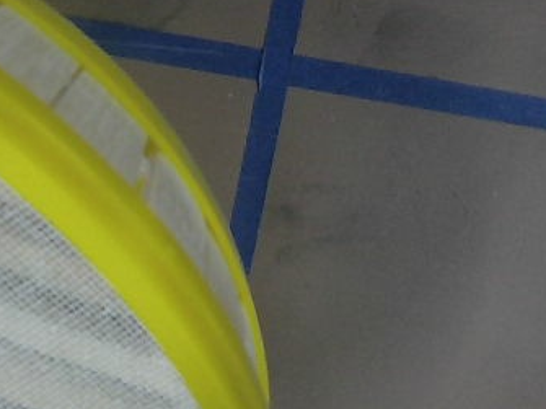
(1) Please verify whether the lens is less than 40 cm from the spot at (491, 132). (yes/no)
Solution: yes
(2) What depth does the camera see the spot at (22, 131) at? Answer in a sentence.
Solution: Its depth is about 10.6 cm.
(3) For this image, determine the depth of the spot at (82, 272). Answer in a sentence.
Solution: I'd estimate 15.8 cm.
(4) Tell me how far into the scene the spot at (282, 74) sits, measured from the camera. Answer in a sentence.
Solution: That's 24.6 cm.
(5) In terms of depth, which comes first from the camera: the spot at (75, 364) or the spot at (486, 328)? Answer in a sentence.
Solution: The spot at (75, 364) is nearer.
